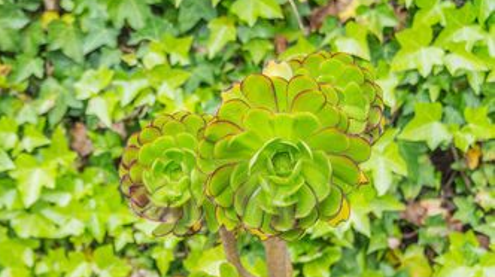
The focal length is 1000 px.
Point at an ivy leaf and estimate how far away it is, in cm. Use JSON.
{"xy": [385, 163], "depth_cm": 97.3}
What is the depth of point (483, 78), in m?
0.961
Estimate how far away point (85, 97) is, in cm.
101.8
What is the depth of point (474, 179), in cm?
100.0
